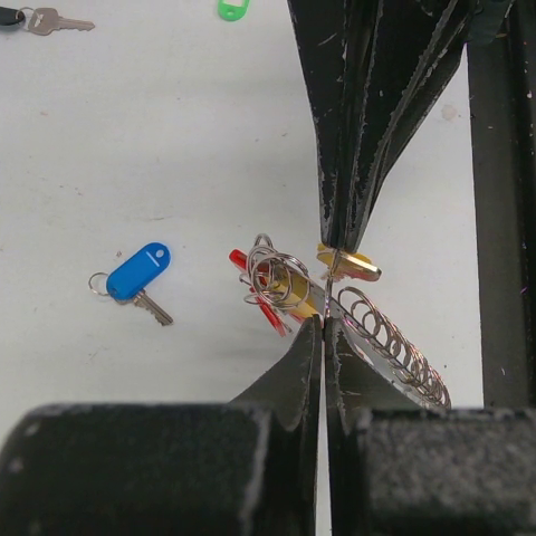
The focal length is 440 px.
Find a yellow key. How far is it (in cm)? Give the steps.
Pixel: (355, 266)
Opposite edges: (319, 259), (380, 274)
Apparent size = √((380 - 319)² + (274 - 259)²) = 63 px
Real size ≈ 2.3 cm
Depth = focal length · real size / apparent size = 440 · 2.3 / 63 = 16.1 cm
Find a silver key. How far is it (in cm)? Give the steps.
Pixel: (57, 20)
Opposite edges: (29, 21), (91, 21)
Apparent size = 91 - 29 = 62 px
Real size ≈ 5.1 cm
Depth = focal length · real size / apparent size = 440 · 5.1 / 62 = 36.2 cm
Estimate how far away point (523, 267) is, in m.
0.297
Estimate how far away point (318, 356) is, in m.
0.108
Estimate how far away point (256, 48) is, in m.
0.338
